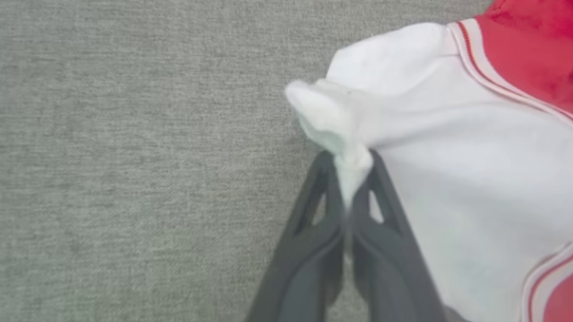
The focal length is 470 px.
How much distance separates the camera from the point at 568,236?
0.152m

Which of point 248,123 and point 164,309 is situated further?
point 248,123

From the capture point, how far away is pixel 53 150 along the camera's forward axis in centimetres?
17.0

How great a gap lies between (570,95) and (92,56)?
0.198 metres

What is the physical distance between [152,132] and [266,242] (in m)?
0.057

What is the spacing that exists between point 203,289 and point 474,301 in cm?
9.1

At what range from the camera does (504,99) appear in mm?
174

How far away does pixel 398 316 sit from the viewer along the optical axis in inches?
2.57

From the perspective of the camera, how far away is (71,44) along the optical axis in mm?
183

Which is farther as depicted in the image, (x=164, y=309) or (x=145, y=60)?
(x=145, y=60)

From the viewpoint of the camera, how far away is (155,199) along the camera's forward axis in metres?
0.169

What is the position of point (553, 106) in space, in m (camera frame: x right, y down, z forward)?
(0.113, -0.023, 0.181)

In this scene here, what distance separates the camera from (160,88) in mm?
181

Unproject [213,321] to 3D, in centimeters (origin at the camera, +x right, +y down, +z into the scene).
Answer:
(-2.3, 5.2, 16.1)

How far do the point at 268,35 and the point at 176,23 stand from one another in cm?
3.6

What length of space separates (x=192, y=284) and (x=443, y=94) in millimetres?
111

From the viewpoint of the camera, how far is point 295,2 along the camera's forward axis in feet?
0.665

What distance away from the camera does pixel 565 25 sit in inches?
8.09

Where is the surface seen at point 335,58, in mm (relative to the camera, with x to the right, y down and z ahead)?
(19, -40, 177)

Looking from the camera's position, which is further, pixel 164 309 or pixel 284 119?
pixel 284 119
